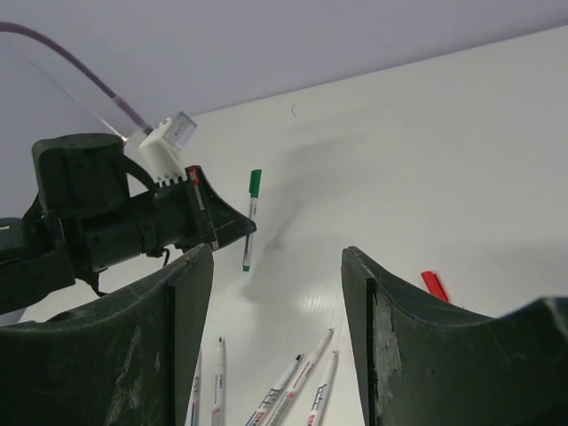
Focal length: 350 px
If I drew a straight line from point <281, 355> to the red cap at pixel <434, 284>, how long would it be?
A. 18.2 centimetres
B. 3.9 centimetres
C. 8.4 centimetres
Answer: A
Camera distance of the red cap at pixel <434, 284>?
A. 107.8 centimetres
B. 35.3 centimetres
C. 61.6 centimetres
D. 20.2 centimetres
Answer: B
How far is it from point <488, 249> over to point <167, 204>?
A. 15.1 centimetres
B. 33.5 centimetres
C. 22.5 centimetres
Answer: B
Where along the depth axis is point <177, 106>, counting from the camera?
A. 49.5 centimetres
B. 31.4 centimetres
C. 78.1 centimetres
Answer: C
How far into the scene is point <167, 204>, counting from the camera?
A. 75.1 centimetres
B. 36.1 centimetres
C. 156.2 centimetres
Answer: B
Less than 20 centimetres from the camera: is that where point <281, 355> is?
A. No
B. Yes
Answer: A
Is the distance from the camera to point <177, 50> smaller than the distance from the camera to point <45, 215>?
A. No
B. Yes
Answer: A
